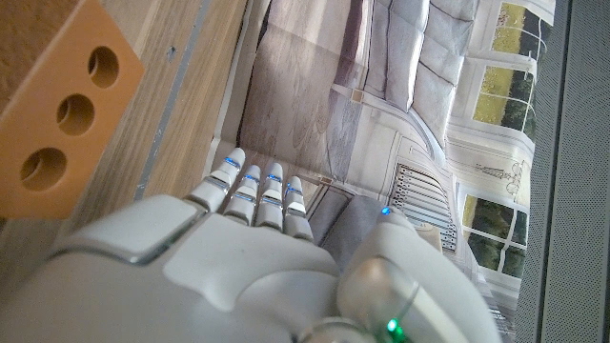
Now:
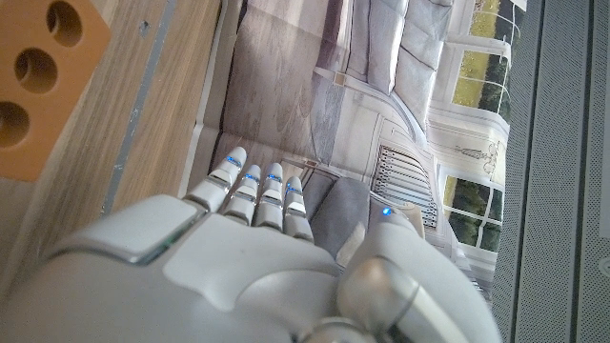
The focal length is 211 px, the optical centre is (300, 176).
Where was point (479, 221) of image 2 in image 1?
[502, 244]
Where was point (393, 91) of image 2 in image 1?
[411, 108]
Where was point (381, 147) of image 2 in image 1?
[398, 165]
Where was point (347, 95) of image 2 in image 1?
[364, 112]
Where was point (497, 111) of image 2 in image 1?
[521, 130]
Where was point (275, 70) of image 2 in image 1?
[293, 86]
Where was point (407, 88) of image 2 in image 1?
[425, 104]
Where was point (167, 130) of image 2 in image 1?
[186, 146]
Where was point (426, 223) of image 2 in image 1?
[445, 246]
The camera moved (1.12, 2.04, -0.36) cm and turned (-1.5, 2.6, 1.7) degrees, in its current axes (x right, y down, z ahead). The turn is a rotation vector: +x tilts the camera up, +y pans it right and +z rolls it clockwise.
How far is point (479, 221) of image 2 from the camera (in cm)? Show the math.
Same point in image 1: (502, 244)
Lens distortion: small
Corrected for the turn = (502, 244) rotated by (1.5, -2.6, -1.7) degrees = (485, 230)
Disparity in y = 230 − 221 = 9 px, too small to triangulate
Depth ≈ 60.7 cm
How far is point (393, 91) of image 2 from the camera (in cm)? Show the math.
Same point in image 1: (411, 108)
Lens distortion: small, but non-square pixels can throw off triangulation
Depth ≈ 52.4 cm
